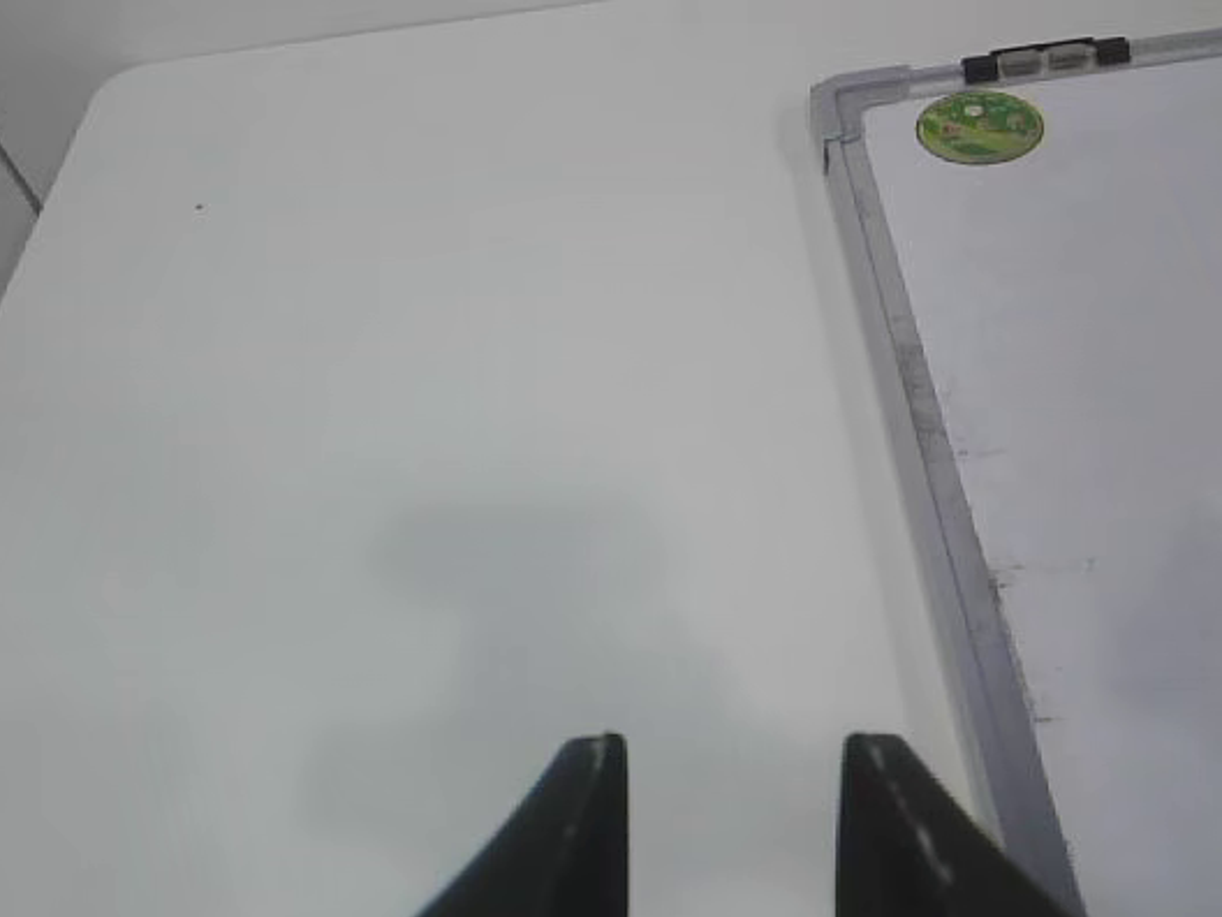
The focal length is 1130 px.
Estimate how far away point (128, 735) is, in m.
0.367
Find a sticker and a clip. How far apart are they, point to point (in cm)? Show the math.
Sticker: at (982, 128), depth ≈ 53.9 cm
Clip: at (1047, 56), depth ≈ 56.6 cm
Difference in the image plane ≈ 5.8 cm
Depth difference = 56.6 − 53.9 = 2.7 cm
Distance = √(difference in the image plane² + depth difference²) = √(5.8² + 2.7²) = 6.4 cm
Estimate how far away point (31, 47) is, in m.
0.613
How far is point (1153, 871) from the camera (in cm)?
31.8
